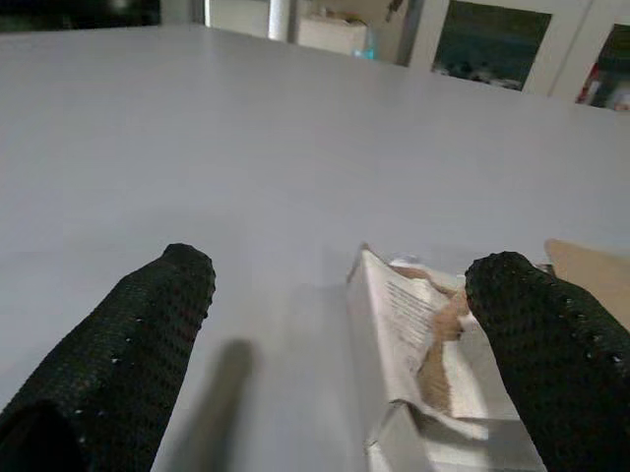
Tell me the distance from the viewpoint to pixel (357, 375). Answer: 13.2 centimeters
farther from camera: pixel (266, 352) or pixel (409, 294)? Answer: pixel (409, 294)
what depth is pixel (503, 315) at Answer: 8.9 centimeters
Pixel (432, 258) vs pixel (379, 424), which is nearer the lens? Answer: pixel (379, 424)
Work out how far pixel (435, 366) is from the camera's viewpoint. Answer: 13.2 centimeters
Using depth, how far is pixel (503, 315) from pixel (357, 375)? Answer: 5.9 centimeters
